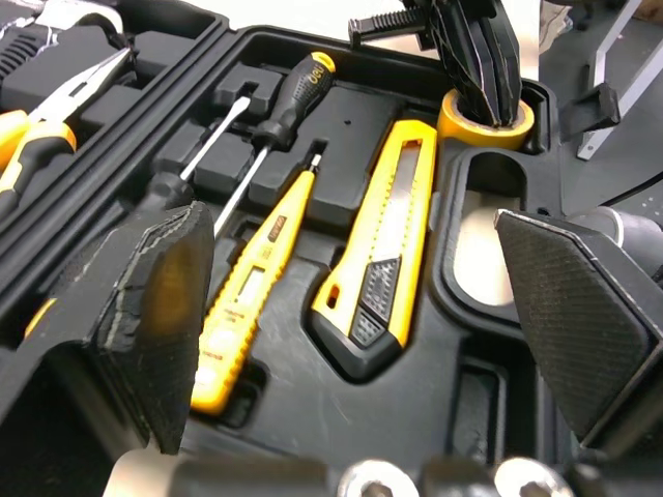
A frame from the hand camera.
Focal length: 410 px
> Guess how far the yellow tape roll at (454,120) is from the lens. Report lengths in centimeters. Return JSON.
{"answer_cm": 20.8}
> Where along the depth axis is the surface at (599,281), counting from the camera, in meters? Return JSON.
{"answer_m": 0.065}
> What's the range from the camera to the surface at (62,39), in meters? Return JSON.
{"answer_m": 0.240}
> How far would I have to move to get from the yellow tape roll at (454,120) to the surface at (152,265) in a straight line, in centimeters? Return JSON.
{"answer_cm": 18.4}
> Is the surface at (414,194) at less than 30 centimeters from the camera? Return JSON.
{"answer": true}
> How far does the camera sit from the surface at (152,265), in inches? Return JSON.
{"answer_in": 2.5}
